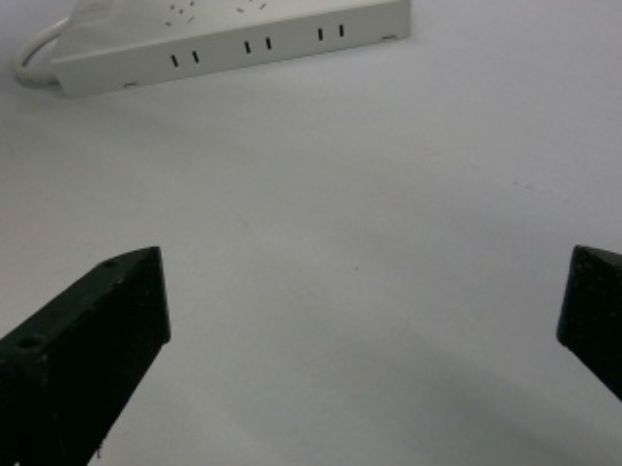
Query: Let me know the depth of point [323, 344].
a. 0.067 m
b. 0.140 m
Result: b.
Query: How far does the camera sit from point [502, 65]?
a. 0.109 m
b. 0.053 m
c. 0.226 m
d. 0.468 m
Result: c.
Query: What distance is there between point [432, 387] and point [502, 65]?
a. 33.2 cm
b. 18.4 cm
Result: b.
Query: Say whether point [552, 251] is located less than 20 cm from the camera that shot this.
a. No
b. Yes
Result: b.
